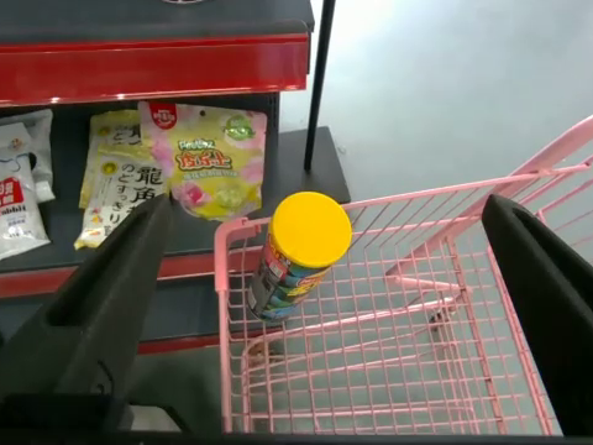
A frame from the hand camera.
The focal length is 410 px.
Looking at the point at (x=198, y=129) and the point at (x=85, y=31), what sits nearer the lens is the point at (x=85, y=31).
Of the point at (x=331, y=251) and the point at (x=507, y=90), the one sitting further away is the point at (x=507, y=90).
The camera sees the point at (x=248, y=146) at a depth of 52.7 cm.
The distance separating the point at (x=98, y=202) and the point at (x=507, y=90) is roughly 151.8 cm.
The point at (x=85, y=31) and the point at (x=331, y=251) sit about 23.0 cm from each other.
Comparing how far the point at (x=98, y=202) and the point at (x=591, y=19) are from the camera, the nearer is the point at (x=98, y=202).
The point at (x=248, y=146) and the point at (x=591, y=19) are 194.4 cm apart.
